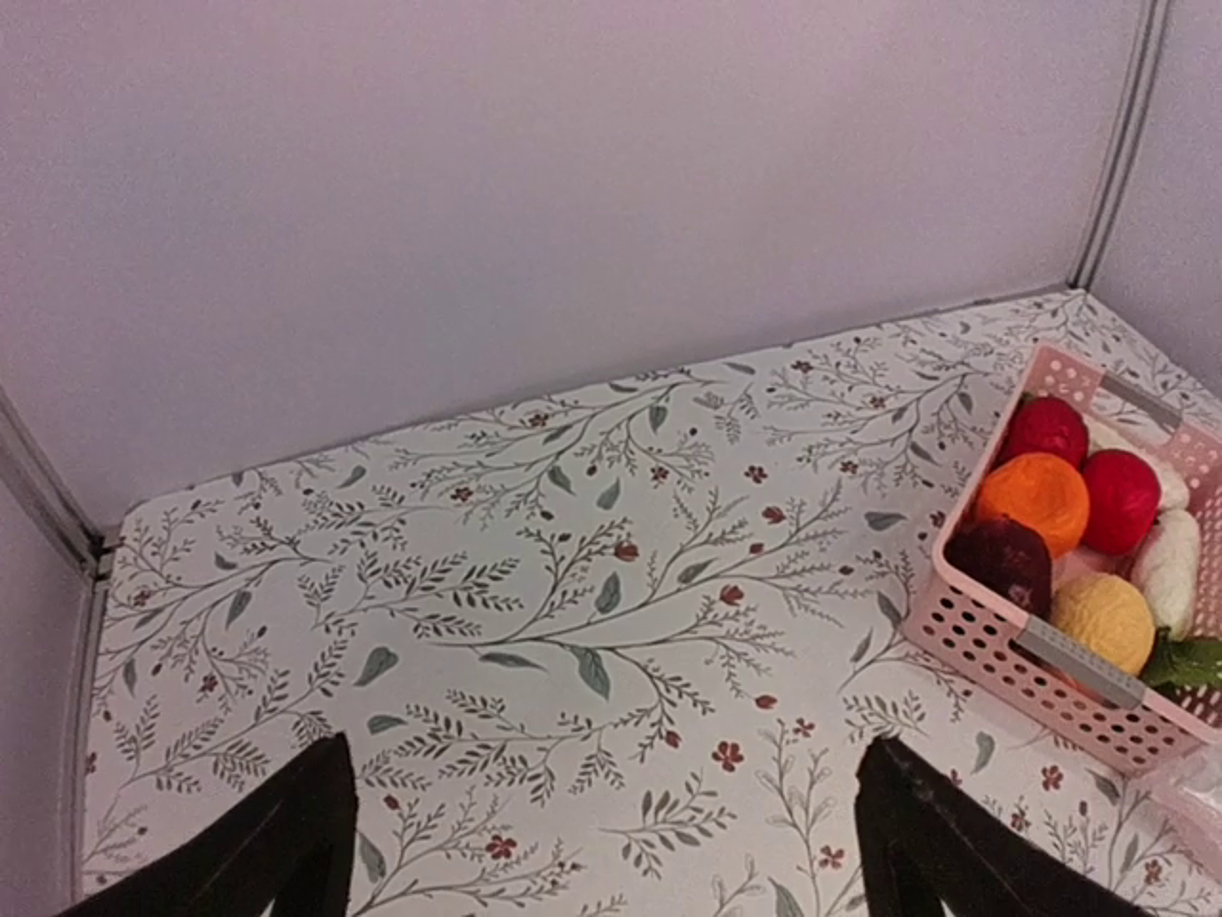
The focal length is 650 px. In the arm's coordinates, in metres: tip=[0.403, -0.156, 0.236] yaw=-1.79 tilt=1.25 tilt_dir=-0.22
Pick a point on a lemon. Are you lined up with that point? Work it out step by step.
Lemon: pixel (1100, 610)
Spot straight below the gripper: (612, 915)
Gap right in the image ≈ 0.274 m
Gap up in the image ≈ 0.110 m
Image right, in the arm's axes = (cos(yaw), sin(yaw)) = (cos(-1.79), sin(-1.79)) = (-0.217, -0.976)
Image up, in the arm's axes = (-sin(yaw), cos(yaw)) = (0.976, -0.217)
Move = gap right × image right + gap up × image up = 0.274 × (-0.217, -0.976) + 0.110 × (0.976, -0.217) = (0.048, -0.291) m
Target = tip + move = (0.403, -0.156) + (0.048, -0.291) = (0.451, -0.447) m
Length of the move = √(0.048² + (-0.291)²) = 0.295 m
Lined up (within 0.02 m)? 0.295 ≥ 0.02, so no
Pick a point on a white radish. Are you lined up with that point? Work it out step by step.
White radish: pixel (1169, 558)
Spot straight below the gripper: (612, 915)
Gap right in the image ≈ 0.380 m
Gap up in the image ≈ 0.149 m
Image right, in the arm's axes = (cos(yaw), sin(yaw)) = (cos(-1.79), sin(-1.79)) = (-0.217, -0.976)
Image up, in the arm's axes = (-sin(yaw), cos(yaw)) = (0.976, -0.217)
Move = gap right × image right + gap up × image up = 0.380 × (-0.217, -0.976) + 0.149 × (0.976, -0.217) = (0.063, -0.403) m
Target = tip + move = (0.403, -0.156) + (0.063, -0.403) = (0.466, -0.559) m
Length of the move = √(0.063² + (-0.403)²) = 0.408 m
Lined up (within 0.02 m)? 0.408 ≥ 0.02, so no
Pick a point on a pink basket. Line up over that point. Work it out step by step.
Pink basket: pixel (961, 621)
Spot straight below the gripper: (612, 915)
Gap right in the image ≈ 0.190 m
Gap up in the image ≈ 0.126 m
Image right, in the arm's axes = (cos(yaw), sin(yaw)) = (cos(-1.79), sin(-1.79)) = (-0.217, -0.976)
Image up, in the arm's axes = (-sin(yaw), cos(yaw)) = (0.976, -0.217)
Move = gap right × image right + gap up × image up = 0.190 × (-0.217, -0.976) + 0.126 × (0.976, -0.217) = (0.082, -0.213) m
Target = tip + move = (0.403, -0.156) + (0.082, -0.213) = (0.485, -0.369) m
Length of the move = √(0.082² + (-0.213)²) = 0.228 m
Lined up before the move (within 0.02 m)? 0.228 ≥ 0.02, so no
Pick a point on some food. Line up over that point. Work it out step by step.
Food: pixel (1121, 486)
Spot straight below the gripper: (612, 915)
Gap right in the image ≈ 0.355 m
Gap up in the image ≈ 0.205 m
Image right, in the arm's axes = (cos(yaw), sin(yaw)) = (cos(-1.79), sin(-1.79)) = (-0.217, -0.976)
Image up, in the arm's axes = (-sin(yaw), cos(yaw)) = (0.976, -0.217)
Move = gap right × image right + gap up × image up = 0.355 × (-0.217, -0.976) + 0.205 × (0.976, -0.217) = (0.123, -0.391) m
Target = tip + move = (0.403, -0.156) + (0.123, -0.391) = (0.526, -0.547) m
Length of the move = √(0.123² + (-0.391)²) = 0.410 m
Lined up before the move (within 0.02 m)? 0.410 ≥ 0.02, so no
